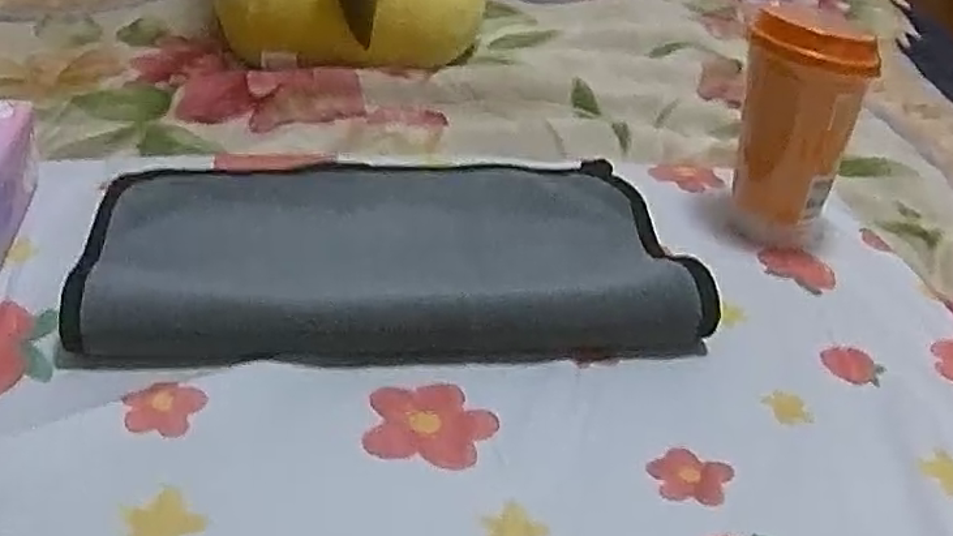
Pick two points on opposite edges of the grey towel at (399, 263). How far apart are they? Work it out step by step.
Actual size: about 29.3 cm
Opposite edges: (71, 267), (697, 261)
Size in the image = sqrt((697 - 71)^2 + (267 - 261)^2) = 626 px
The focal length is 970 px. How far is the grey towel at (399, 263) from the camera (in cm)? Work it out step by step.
Depth = focal length * actual size / size in the image = 970 * 29.3 / 626 = 45.4 cm
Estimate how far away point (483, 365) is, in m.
0.420
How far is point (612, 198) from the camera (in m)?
0.536
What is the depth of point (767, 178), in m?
0.512
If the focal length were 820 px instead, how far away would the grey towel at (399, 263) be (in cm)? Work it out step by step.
Depth = focal length * actual size / size in the image = 820 * 29.3 / 626 = 38.4 cm
